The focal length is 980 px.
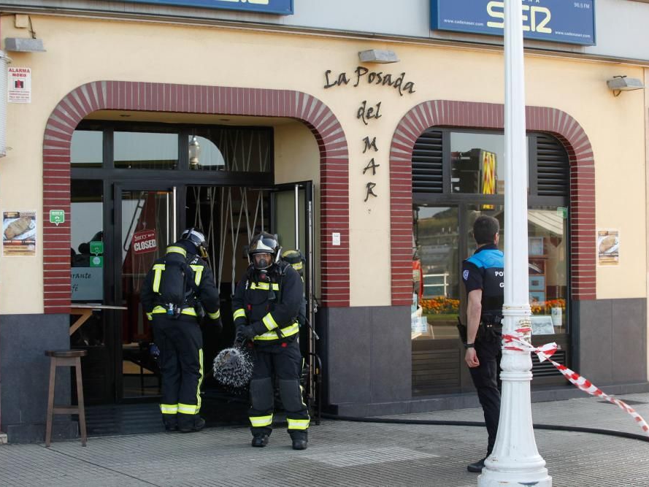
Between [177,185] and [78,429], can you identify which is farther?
[177,185]

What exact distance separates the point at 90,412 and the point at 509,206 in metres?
5.47

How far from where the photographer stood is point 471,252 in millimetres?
11981

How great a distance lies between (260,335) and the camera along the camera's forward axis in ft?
29.5

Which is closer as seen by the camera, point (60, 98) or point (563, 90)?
point (60, 98)

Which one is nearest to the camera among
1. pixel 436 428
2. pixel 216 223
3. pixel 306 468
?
pixel 306 468

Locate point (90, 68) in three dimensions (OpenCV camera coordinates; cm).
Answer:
(-232, -174, 977)

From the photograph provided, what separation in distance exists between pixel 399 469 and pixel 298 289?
190 cm

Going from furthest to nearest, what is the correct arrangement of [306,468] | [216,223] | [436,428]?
[216,223]
[436,428]
[306,468]

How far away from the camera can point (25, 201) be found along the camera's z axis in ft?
31.0

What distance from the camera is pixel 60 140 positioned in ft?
31.5

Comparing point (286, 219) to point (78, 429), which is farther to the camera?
point (286, 219)

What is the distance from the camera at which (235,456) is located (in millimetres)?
8705

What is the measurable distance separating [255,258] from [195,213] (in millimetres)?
3327

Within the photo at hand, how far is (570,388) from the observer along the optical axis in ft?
41.1

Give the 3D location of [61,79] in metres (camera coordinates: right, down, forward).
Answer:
(-2.57, -1.61, 9.63)

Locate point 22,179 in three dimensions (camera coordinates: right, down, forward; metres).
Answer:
(-2.89, -0.62, 9.44)

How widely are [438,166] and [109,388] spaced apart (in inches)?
182

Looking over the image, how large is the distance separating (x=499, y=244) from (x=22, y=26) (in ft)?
22.5

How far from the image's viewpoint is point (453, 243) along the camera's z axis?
39.2ft

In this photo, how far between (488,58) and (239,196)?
3.47m

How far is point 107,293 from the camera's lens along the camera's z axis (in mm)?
11153

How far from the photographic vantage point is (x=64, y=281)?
9.58 m
